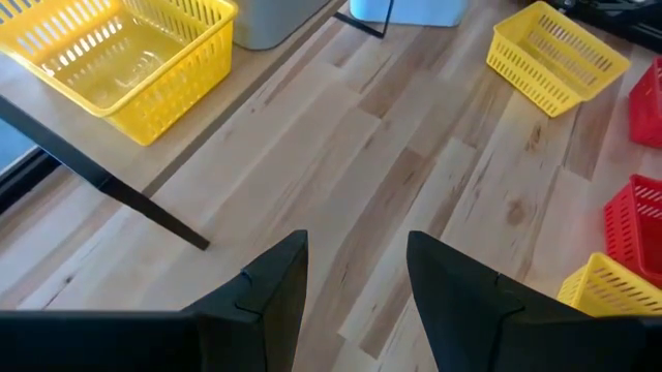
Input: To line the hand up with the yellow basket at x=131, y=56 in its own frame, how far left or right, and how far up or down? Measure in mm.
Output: Shift 172 mm left and 65 mm up.
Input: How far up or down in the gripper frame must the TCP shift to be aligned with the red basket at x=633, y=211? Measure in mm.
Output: The gripper should go 84 mm down.
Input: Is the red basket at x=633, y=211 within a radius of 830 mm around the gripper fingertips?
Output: yes
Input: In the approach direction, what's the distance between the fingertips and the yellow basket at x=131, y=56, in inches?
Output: Something like 7.4 in.
